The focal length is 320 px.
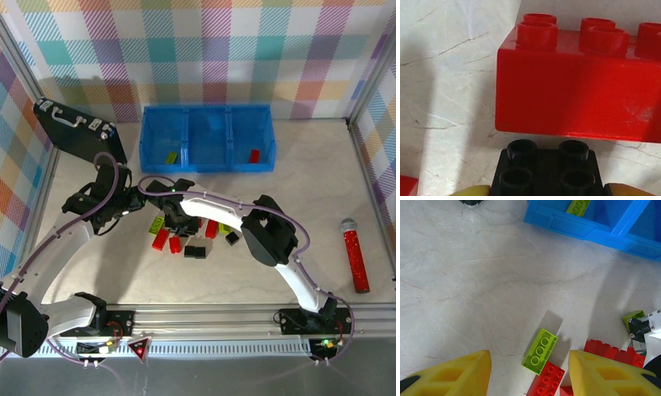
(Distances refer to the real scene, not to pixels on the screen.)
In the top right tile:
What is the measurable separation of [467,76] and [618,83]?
5.2 centimetres

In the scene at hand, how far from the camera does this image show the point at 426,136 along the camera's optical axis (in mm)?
112

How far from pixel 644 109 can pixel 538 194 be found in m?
0.036

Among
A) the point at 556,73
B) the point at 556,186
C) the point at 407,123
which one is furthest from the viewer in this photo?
the point at 407,123

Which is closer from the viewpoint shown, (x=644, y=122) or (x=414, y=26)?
(x=644, y=122)

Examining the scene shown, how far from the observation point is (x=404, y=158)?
0.116 meters

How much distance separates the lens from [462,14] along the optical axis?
3.77 inches

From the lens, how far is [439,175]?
117mm

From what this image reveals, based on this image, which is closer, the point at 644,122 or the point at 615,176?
the point at 644,122

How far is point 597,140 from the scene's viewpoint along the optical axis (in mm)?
108

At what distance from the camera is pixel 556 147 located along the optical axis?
0.353 ft

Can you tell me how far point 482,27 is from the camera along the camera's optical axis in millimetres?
97

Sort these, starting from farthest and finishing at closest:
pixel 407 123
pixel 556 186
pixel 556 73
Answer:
pixel 407 123, pixel 556 186, pixel 556 73

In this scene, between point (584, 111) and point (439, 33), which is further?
point (439, 33)

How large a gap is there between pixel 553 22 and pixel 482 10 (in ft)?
0.078

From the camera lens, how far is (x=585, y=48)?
7.1 centimetres

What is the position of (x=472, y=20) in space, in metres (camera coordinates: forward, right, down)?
(0.096, -0.017, -0.023)

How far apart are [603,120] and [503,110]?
22 mm

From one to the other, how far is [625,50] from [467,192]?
0.054 m

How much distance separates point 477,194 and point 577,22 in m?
0.056

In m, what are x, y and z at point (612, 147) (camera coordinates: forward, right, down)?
(0.109, 0.028, 0.017)

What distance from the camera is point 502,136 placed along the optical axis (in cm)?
11.0

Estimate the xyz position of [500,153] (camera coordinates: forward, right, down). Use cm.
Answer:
(11.3, -1.0, 1.9)
